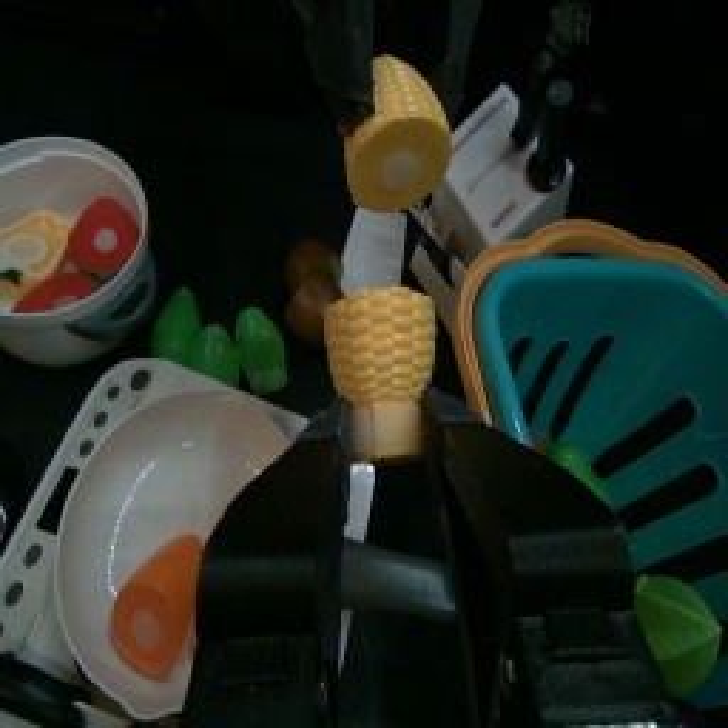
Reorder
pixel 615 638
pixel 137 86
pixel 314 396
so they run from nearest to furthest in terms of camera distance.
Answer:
pixel 615 638
pixel 314 396
pixel 137 86

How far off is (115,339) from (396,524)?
192mm

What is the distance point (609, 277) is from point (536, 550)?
0.707ft

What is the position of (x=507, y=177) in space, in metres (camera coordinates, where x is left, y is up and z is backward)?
(-0.088, 0.086, -0.271)

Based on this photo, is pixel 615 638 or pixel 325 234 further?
pixel 325 234

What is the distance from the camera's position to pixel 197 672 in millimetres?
68

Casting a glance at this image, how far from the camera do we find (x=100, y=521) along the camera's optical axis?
21.1 centimetres

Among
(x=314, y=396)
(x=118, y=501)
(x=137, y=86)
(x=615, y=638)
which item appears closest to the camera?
(x=615, y=638)

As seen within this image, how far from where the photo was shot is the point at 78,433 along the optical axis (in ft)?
0.811

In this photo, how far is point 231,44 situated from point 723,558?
46.8cm

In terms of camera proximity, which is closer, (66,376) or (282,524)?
(282,524)

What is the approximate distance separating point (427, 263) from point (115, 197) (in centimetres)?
21.8

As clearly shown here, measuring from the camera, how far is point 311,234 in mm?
366

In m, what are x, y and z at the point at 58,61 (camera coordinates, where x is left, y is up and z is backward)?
(0.279, 0.208, -0.404)

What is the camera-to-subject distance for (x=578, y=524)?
2.93 inches

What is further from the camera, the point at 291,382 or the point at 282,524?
the point at 291,382

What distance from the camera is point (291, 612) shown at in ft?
0.230

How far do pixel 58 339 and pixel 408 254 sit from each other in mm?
250

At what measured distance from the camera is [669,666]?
0.759 ft

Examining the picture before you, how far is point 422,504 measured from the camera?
0.284 metres

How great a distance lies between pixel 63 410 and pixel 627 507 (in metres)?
0.357

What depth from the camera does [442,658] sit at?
243 millimetres

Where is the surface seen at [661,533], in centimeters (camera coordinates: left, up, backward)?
(-18.5, -7.8, -27.4)
